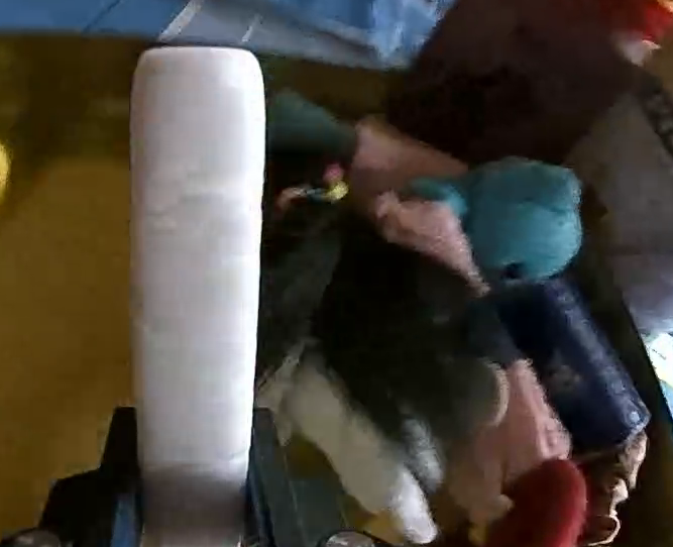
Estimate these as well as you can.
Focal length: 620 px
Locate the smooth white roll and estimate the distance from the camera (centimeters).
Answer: (197,255), 8cm
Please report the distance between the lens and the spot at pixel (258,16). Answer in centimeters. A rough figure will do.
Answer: ~36cm
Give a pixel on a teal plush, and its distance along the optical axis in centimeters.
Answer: (528,225), 25cm
